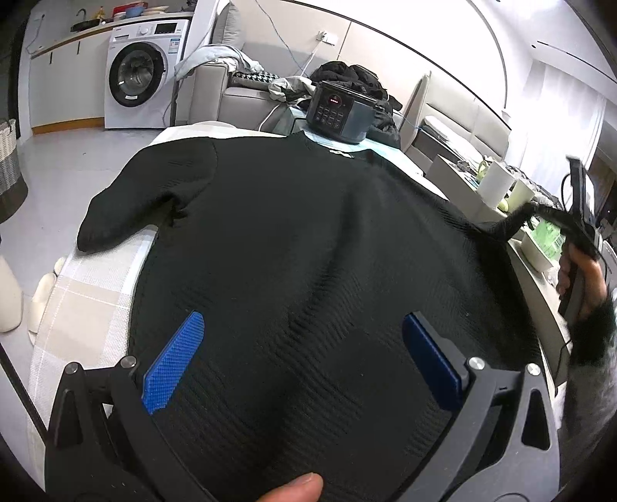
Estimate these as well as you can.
[INFO] depth at the surface at [225, 139] (centimetres): 38.9
[INFO] black knit sweater in view: Yep.
[INFO] range the surface at [380, 414] to the dark cooker at pixel [339, 116] (centimetres): 92.1
